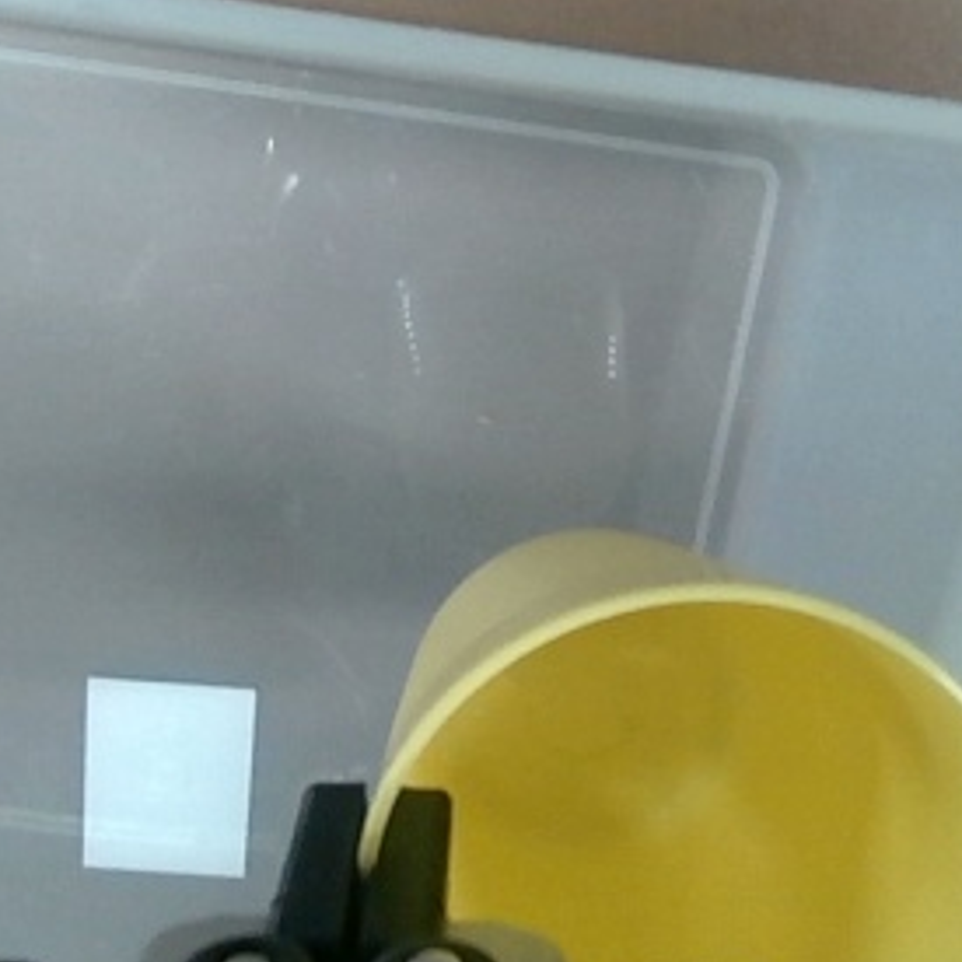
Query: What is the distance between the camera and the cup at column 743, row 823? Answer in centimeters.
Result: In this image, the depth of the cup at column 743, row 823 is roughly 21.5 cm.
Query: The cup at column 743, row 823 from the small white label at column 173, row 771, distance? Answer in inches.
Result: The cup at column 743, row 823 and the small white label at column 173, row 771 are 5.1 in apart.
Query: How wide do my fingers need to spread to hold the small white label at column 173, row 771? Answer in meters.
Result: To fit around the small white label at column 173, row 771, the fingers should spread 0.036 m.
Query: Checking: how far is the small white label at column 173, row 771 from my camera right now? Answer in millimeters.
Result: Measured from the camera, the small white label at column 173, row 771 is 290 mm away.
